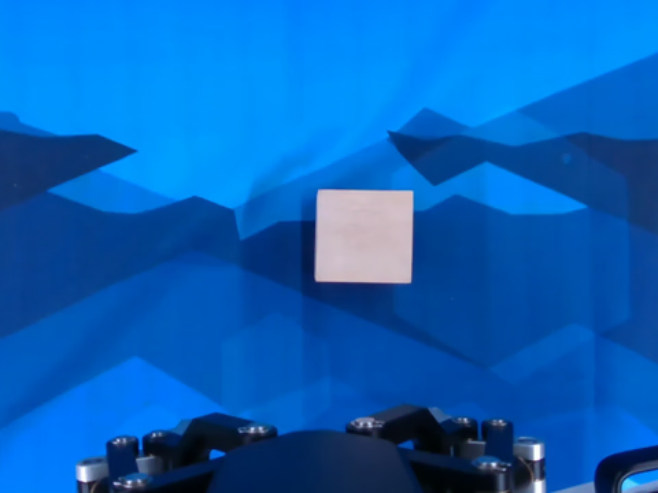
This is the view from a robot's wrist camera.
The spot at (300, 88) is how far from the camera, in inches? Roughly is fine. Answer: 17 inches
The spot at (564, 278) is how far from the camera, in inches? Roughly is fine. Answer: 18 inches
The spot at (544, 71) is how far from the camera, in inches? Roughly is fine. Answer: 18 inches
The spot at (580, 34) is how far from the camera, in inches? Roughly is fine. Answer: 18 inches
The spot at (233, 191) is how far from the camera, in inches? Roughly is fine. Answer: 17 inches
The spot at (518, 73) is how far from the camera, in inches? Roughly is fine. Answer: 18 inches
